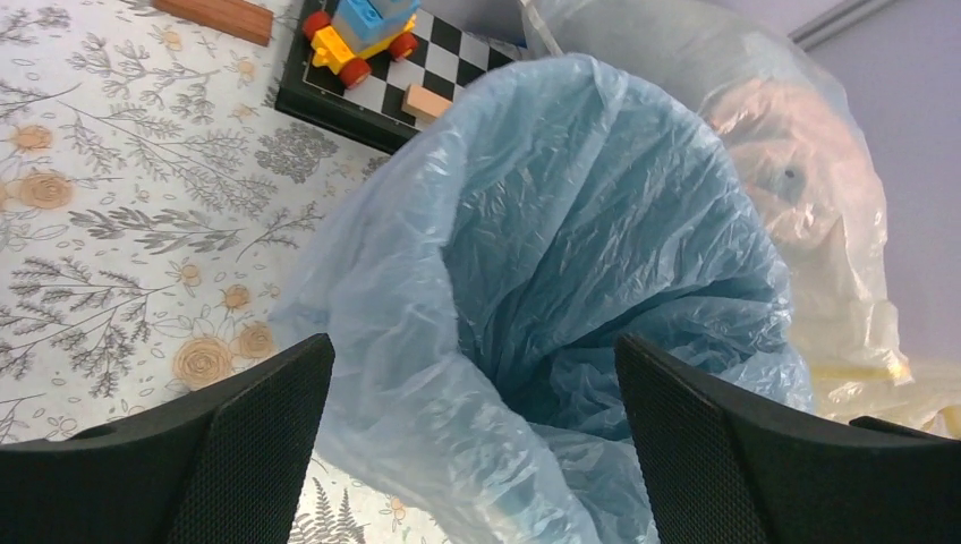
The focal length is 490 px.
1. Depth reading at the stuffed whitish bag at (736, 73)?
0.428 m
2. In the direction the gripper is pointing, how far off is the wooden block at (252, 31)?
0.366 m
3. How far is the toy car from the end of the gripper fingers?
0.345 m
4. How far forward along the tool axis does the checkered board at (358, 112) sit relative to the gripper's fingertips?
0.318 m
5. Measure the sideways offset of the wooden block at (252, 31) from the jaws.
left 0.206 m
